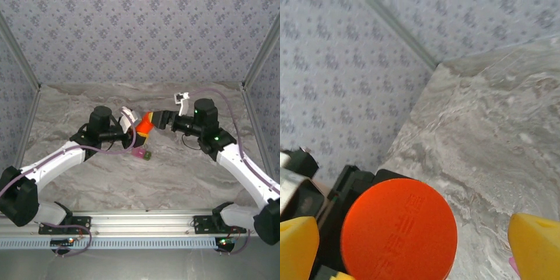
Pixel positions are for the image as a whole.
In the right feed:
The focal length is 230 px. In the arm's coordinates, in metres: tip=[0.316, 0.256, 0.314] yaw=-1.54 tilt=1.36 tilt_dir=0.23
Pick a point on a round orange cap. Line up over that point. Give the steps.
Round orange cap: at (399, 231)
Where the gripper would land: (418, 229)
Error right in the picture ~ -0.006 m
Error up in the picture ~ -0.001 m
Picture right, in the arm's axes = (cos(yaw), sin(yaw)) = (cos(-1.54), sin(-1.54)) = (0.031, -1.000)
Picture up, in the arm's axes = (-sin(yaw), cos(yaw)) = (1.000, 0.031)
Move = error right * picture right + error up * picture up = -0.006 * (0.031, -1.000) + (-0.001) * (1.000, 0.031) = (-0.001, 0.006) m
Goal = tip + move = (0.316, 0.256) + (-0.001, 0.006) = (0.315, 0.262) m
Distance to move = sqrt((-0.001)**2 + 0.006**2) = 0.006 m
Already lined up (within 0.02 m)? 0.006 < 0.02, so yes
